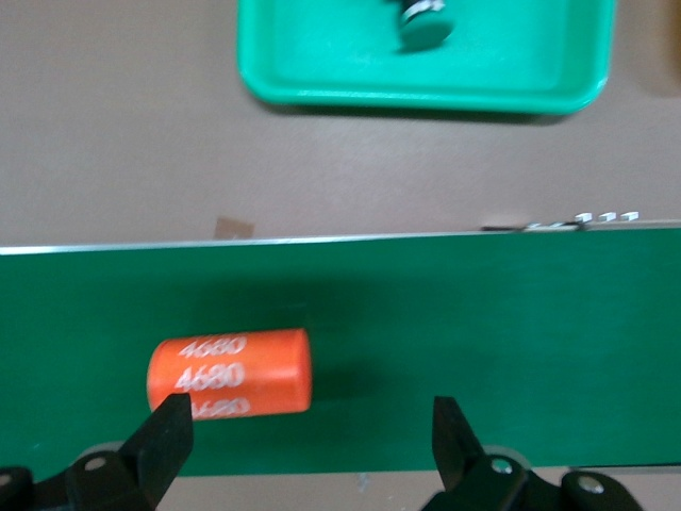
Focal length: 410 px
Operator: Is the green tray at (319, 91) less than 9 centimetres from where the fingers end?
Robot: No
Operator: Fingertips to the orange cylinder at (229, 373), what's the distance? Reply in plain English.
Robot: Distance is 5.6 centimetres.
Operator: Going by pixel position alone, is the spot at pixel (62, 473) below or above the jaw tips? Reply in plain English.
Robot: The spot at pixel (62, 473) appears below the jaw tips in the photo.
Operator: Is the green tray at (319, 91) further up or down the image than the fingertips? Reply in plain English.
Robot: The green tray at (319, 91) is further up in the image.
